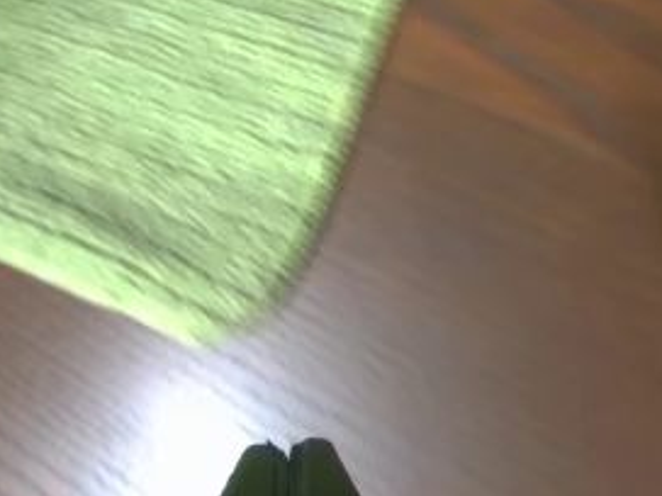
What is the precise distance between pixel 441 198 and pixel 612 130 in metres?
0.040

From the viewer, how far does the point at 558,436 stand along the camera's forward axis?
0.183 m

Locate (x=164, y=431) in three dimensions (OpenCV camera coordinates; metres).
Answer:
(-0.045, 0.049, 0.211)

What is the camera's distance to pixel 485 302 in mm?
186

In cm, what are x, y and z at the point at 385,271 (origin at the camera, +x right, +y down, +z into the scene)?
(1.3, 0.5, 19.2)

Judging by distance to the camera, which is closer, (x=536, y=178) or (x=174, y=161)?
(x=536, y=178)

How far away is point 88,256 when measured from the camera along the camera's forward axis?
8.40 inches

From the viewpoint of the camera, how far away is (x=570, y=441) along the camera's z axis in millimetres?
182

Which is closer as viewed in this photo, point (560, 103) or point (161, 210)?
point (560, 103)

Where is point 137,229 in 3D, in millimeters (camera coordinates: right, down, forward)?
(-52, -5, 209)

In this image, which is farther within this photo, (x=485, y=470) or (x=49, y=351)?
(x=49, y=351)

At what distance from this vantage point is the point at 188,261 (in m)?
0.206

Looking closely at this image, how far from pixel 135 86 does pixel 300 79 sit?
0.155 feet

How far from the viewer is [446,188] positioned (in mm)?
188

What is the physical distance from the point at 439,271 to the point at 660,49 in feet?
0.224

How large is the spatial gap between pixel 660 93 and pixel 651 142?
0.035ft

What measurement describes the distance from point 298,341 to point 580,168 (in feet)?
0.258

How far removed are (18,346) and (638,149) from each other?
0.172 m

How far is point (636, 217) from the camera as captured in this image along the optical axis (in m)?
0.177

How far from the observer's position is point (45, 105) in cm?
21.7

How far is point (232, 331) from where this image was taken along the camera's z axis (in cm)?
20.4
